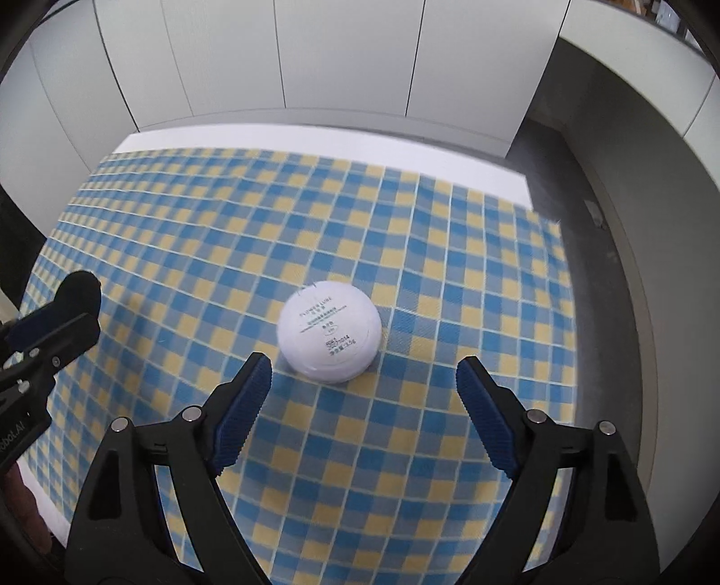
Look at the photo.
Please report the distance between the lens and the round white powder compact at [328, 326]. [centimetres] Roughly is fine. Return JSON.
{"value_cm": 14}
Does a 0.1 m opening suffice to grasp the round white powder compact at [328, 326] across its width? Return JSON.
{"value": true}
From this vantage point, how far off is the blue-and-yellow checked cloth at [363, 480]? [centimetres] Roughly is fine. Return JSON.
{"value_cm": 12}
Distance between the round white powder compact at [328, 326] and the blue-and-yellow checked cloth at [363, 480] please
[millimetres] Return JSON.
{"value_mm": 88}
